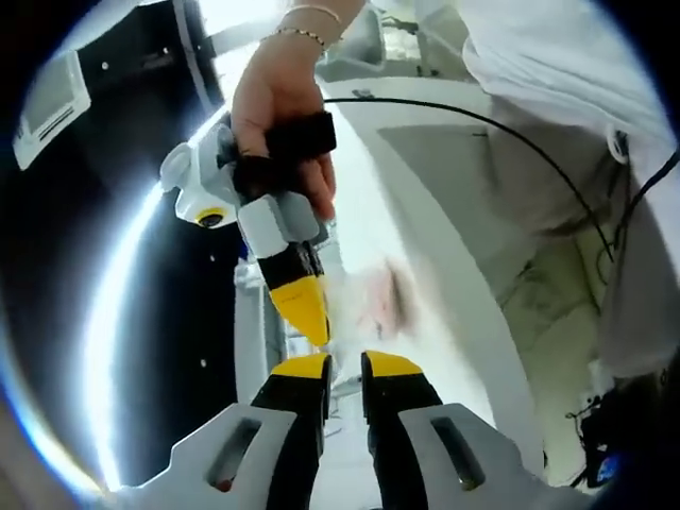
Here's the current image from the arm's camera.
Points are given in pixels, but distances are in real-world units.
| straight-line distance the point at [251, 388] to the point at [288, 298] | 3.47 m |
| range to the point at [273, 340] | 2.73 m |
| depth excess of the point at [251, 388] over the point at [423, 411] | 2.64 m |
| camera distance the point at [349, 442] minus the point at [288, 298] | 1.99 m |
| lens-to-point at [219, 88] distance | 3.43 m |
